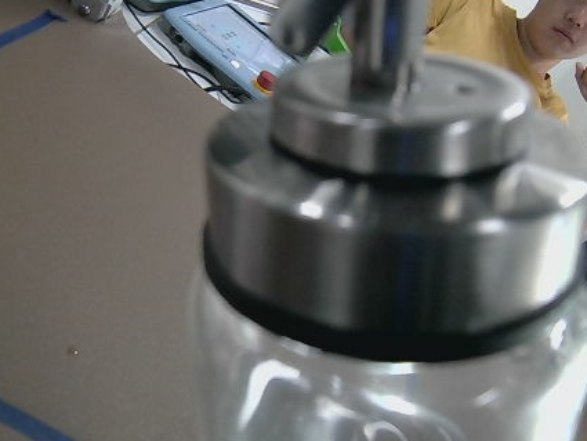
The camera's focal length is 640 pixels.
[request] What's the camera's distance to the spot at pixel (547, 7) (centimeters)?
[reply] 142.3
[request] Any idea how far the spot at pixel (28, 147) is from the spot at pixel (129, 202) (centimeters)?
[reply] 7.3
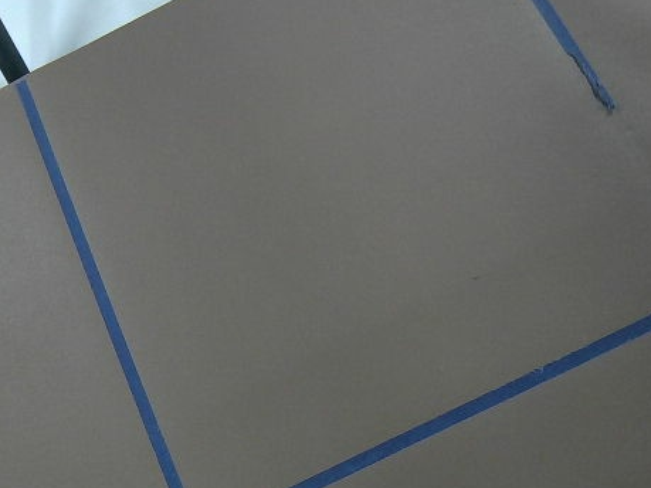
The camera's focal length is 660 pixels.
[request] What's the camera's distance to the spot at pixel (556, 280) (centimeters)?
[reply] 46.2
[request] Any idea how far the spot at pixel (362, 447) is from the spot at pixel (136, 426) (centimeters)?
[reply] 16.7
